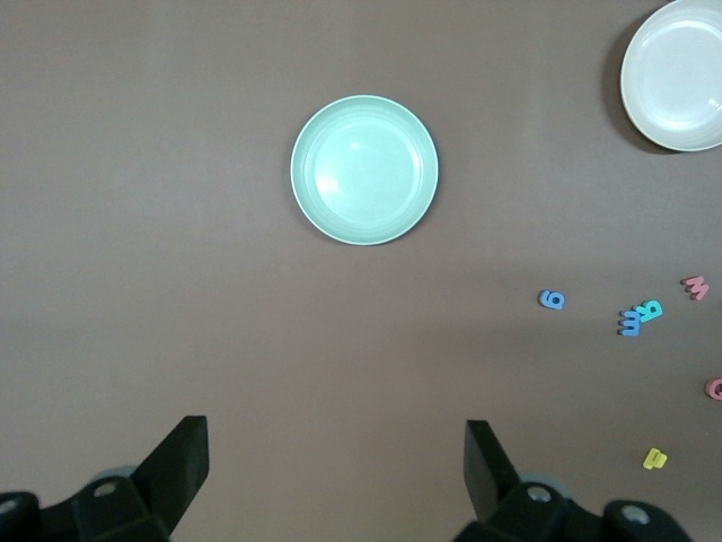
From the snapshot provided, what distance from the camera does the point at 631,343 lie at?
0.648 m

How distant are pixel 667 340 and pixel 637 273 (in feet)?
0.370

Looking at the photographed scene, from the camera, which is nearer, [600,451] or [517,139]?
[517,139]

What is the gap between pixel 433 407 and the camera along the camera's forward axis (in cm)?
65.7

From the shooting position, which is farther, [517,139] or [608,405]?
[608,405]

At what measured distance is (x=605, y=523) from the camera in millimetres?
98

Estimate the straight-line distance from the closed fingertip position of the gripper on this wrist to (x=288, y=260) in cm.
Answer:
48.4

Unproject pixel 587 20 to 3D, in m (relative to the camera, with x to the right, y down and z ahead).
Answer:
(0.305, -0.349, 0.594)

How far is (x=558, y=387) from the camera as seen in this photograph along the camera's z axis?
25.78 inches

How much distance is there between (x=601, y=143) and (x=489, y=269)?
0.236 meters

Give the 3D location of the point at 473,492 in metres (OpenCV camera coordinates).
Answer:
(0.035, 0.069, 0.139)

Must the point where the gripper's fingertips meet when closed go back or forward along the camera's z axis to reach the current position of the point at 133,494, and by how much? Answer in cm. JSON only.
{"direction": "back", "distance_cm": 6.1}

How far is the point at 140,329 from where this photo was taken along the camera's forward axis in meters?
0.641

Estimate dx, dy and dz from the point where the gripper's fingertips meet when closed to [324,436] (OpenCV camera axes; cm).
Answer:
(-5.1, 18.1, 49.7)

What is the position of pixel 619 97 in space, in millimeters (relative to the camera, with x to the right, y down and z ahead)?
(357, -249, 606)

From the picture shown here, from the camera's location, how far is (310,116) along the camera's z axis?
608mm

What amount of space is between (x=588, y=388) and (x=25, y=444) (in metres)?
0.858

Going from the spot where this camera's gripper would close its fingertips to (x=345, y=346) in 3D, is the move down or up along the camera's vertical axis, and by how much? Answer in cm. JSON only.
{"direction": "down", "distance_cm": 4.1}

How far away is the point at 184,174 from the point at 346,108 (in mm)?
247

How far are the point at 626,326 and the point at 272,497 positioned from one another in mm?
594

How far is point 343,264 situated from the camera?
2.072ft

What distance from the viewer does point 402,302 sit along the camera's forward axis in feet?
2.093

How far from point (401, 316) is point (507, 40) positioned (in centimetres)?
41.2

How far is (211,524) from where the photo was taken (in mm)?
677

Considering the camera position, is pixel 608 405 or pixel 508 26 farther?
pixel 608 405
